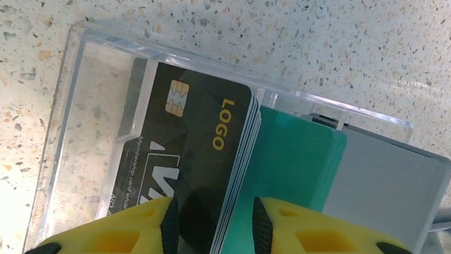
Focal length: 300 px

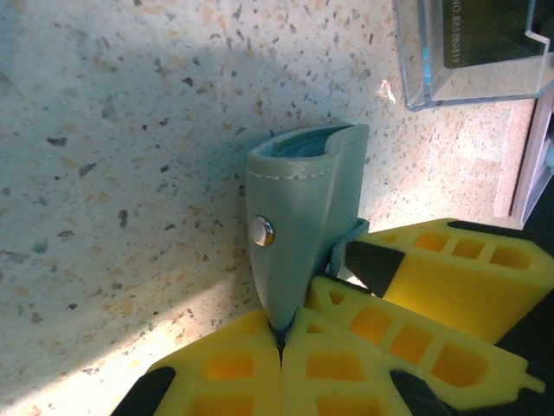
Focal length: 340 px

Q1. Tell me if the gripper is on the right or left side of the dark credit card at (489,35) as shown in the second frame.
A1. left

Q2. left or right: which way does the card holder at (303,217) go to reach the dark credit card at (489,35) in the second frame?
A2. right

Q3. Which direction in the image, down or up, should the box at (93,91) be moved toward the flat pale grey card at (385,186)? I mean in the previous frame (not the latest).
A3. down

